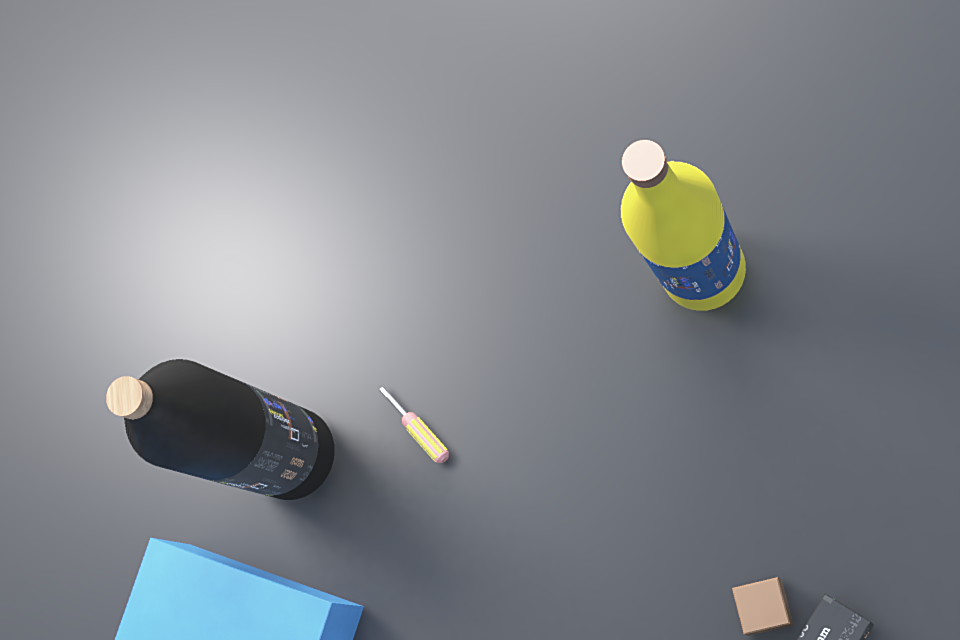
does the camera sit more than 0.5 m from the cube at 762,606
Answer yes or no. Yes.
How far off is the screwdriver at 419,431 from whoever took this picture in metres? 1.34
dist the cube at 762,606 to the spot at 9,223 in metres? 0.86
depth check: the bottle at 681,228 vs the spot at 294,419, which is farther spot at 294,419
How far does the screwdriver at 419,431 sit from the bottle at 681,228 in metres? 0.35
